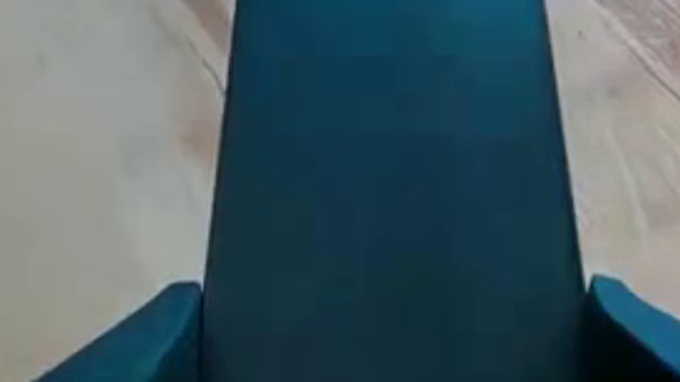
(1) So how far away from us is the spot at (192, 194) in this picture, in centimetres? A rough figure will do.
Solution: 19
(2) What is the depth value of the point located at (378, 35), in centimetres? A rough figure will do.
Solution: 12
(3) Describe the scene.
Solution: A large, dark blue-green object with straight sides fills the middle of the view, over a pale, beige surface with some brownish marks. Teal gripper fingers show at the lower left and right corners. The picture is rather blurry.
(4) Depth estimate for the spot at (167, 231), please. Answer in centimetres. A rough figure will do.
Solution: 18
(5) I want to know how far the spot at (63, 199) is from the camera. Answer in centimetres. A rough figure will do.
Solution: 19
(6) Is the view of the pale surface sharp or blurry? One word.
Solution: Blurry
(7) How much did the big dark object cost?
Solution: Can't tell from the photo.
